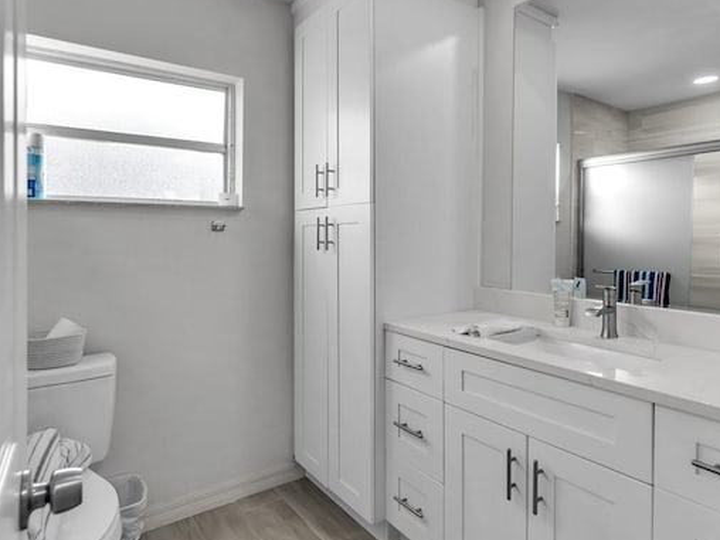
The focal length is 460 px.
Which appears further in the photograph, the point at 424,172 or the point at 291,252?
the point at 291,252

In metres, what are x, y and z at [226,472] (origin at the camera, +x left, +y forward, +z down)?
(0.65, 2.21, 0.98)

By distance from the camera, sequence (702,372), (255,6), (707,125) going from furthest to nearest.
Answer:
(255,6)
(707,125)
(702,372)

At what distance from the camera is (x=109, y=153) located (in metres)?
1.99

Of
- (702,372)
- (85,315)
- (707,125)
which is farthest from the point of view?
(85,315)

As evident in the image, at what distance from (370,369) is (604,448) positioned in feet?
2.87

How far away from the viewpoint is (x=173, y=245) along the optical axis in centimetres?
203

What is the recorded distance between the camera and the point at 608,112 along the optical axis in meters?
1.79

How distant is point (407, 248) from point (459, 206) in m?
0.38

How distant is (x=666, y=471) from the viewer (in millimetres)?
1114

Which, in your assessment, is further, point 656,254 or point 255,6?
point 255,6

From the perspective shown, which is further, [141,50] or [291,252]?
[291,252]

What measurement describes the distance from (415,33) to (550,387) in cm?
149

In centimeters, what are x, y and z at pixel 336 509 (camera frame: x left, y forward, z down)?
(11, 216, 111)

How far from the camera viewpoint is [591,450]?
125cm

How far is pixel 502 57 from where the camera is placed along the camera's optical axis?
2093 mm

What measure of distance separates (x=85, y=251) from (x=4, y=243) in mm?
1567

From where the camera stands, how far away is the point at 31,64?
179 centimetres

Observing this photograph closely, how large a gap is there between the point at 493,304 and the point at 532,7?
1.28 meters

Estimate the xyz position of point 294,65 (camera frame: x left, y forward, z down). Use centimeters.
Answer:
(34, 235, -105)

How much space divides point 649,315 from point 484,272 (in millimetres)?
712

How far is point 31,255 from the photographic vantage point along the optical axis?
171cm

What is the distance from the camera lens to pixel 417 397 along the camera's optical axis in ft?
5.79
